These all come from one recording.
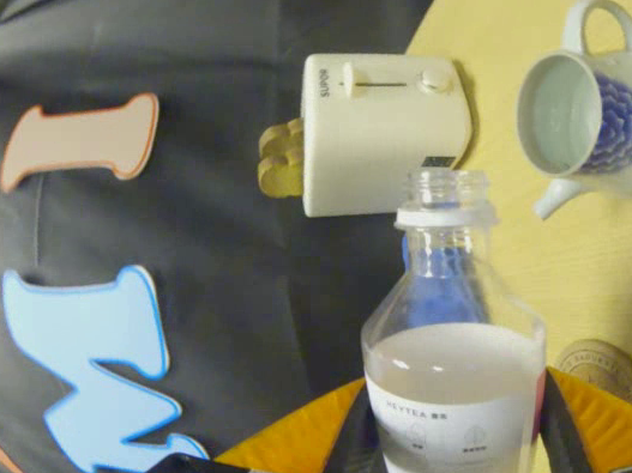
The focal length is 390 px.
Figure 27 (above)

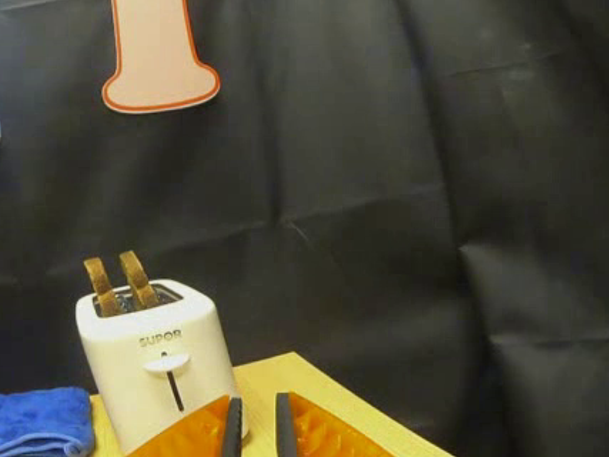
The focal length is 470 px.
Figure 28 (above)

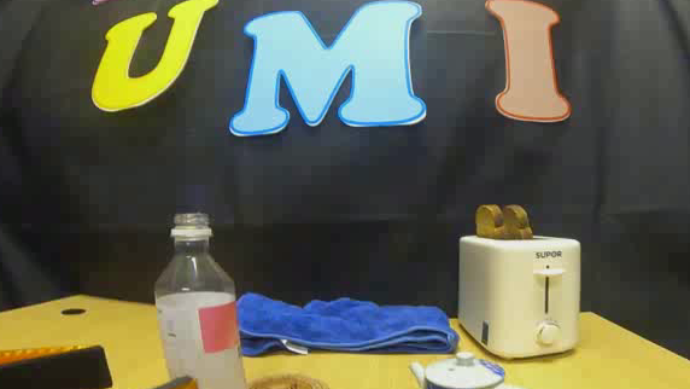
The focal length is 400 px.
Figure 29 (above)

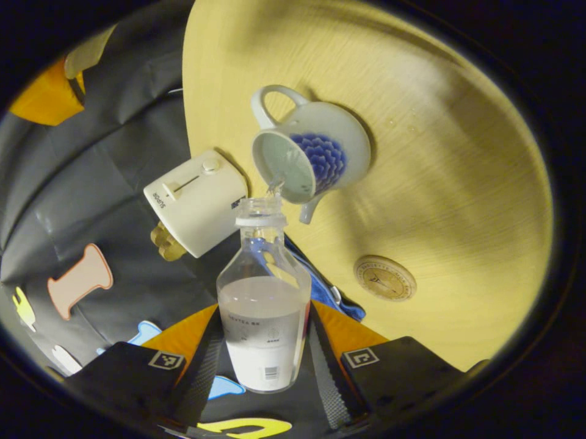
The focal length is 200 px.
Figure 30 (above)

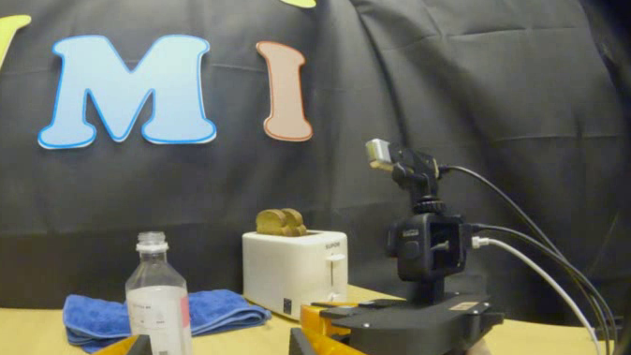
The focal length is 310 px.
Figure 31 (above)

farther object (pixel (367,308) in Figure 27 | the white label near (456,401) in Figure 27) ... Pixel (367,308) in Figure 27.
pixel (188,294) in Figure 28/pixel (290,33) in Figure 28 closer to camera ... Pixel (188,294) in Figure 28.
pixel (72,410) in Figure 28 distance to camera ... 411 millimeters.
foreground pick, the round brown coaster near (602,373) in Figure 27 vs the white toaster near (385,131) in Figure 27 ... The round brown coaster.
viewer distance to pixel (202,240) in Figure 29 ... 258 millimeters.
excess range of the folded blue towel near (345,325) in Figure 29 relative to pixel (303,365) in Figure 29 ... 66 millimeters.
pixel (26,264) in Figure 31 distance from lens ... 350 millimeters.
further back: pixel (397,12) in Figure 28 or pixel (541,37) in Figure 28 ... Pixel (397,12) in Figure 28.
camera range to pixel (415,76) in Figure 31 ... 907 millimeters.
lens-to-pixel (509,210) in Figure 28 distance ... 493 millimeters.
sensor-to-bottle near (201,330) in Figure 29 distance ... 232 millimeters.
